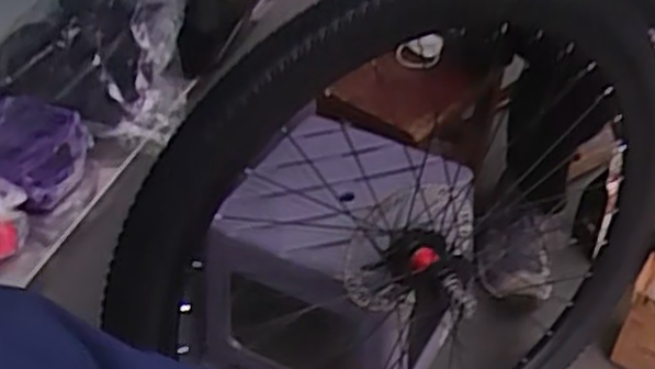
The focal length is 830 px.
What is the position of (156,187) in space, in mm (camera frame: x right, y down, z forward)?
(-152, 3, 763)

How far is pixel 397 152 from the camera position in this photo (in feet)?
3.539

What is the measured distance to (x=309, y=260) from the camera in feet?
3.070

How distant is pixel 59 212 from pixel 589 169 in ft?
3.039

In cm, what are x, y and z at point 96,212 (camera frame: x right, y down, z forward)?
(-28.4, 3.5, 106.2)

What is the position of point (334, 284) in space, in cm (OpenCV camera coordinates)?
(0.8, 11.0, 91.2)

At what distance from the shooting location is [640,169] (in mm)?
904

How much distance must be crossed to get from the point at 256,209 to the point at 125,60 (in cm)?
24.6

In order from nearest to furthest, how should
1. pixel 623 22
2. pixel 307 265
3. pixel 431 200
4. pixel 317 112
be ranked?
pixel 623 22, pixel 431 200, pixel 307 265, pixel 317 112

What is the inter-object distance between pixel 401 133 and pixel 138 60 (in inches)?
15.67

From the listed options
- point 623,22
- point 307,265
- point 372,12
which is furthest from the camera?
point 307,265

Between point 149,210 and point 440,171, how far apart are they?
0.403 metres

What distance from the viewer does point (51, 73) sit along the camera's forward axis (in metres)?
0.819

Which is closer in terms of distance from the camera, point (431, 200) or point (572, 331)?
point (431, 200)

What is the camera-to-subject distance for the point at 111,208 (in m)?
1.049

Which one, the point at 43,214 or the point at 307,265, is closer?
the point at 43,214

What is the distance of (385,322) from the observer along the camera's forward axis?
2.807 feet

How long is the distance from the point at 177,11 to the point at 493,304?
0.600m

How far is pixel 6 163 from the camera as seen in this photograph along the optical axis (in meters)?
0.734

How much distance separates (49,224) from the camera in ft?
2.553

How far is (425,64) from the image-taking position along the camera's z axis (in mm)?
1199

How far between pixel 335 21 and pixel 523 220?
2.055ft

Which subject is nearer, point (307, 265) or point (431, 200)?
point (431, 200)
